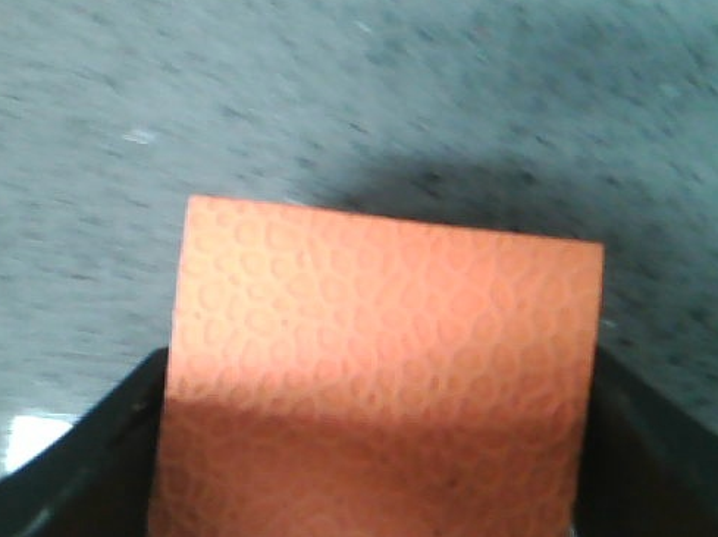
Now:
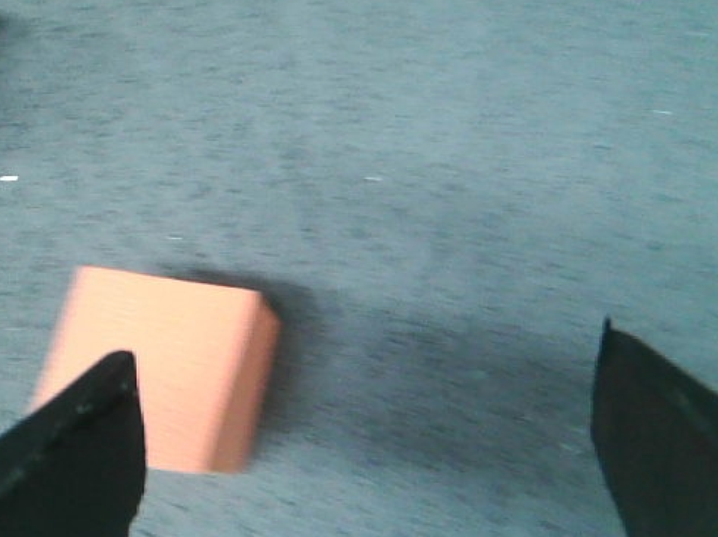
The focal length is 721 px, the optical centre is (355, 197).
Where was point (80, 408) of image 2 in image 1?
on the gripper
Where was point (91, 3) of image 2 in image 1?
out of view
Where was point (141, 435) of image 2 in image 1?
on the gripper
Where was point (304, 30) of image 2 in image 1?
out of view
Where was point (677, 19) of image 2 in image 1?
out of view
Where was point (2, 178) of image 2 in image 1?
out of view
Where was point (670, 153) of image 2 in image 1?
out of view
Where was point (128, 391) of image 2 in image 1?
on the gripper
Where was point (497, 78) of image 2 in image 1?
out of view
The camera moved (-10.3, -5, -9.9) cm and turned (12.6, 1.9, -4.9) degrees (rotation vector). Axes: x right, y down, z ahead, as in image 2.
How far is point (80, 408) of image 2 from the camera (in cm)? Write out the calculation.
In image 1: it moves with the camera, so can't triangulate
Depth by eye ≈ 9.3 cm
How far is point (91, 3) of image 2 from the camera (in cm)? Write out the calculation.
In image 1: out of view, so can't triangulate
Depth by eye ≈ 35.3 cm
